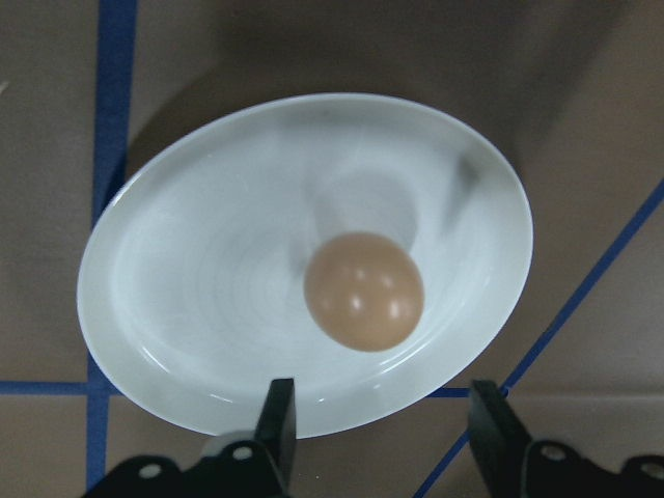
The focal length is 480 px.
Operator: Tell me the distance from the viewpoint to the point at 10,187.
Robot: 162 mm
Operator: Tell me the distance from the viewpoint to the point at 187,224.
Robot: 178 mm
Operator: Tell me the distance from the viewpoint to the point at 475,113.
Robot: 181 mm
Operator: Tell me the distance from the viewpoint to the point at 643,216.
Robot: 236 mm
Operator: Tell me the distance from the viewpoint to the point at 216,350.
Robot: 224 mm
Operator: Tell me the distance from the viewpoint to the point at 390,459.
Robot: 336 mm
Operator: Has the point at 140,357 got more than 500 mm of space between it and the camera? Reply YES or NO.
Robot: NO
